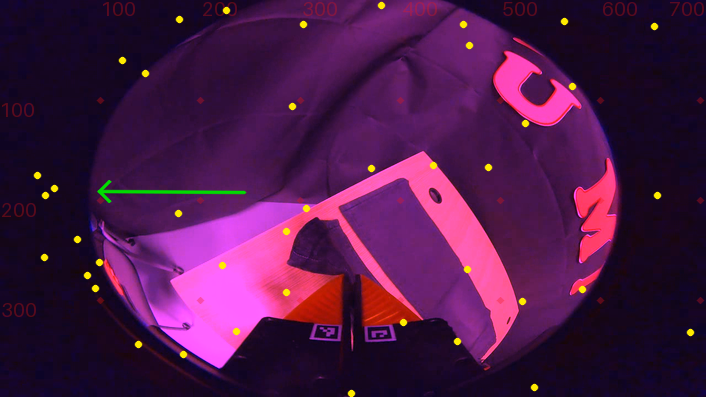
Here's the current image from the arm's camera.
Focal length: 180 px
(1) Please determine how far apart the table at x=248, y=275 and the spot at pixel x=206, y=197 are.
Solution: Approximately 69.8cm
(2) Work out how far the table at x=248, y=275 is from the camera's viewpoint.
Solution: Approximately 21.2cm
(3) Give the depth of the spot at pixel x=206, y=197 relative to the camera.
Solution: Approximately 62.6cm
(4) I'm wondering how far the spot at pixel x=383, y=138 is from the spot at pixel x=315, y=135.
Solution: Approximately 29.4cm
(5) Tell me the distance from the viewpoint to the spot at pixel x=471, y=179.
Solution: Approximately 55.9cm
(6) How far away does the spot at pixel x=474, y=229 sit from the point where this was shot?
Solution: Approximately 51.8cm
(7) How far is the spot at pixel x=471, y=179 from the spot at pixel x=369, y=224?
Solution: Approximately 48.8cm
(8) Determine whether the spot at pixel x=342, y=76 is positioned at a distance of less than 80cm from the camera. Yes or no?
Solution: Yes
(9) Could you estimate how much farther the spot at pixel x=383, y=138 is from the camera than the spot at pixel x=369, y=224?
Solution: Approximately 36.3cm
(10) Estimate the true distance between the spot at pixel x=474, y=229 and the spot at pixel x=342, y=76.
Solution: Approximately 75.0cm
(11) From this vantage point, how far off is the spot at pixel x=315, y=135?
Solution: Approximately 69.8cm
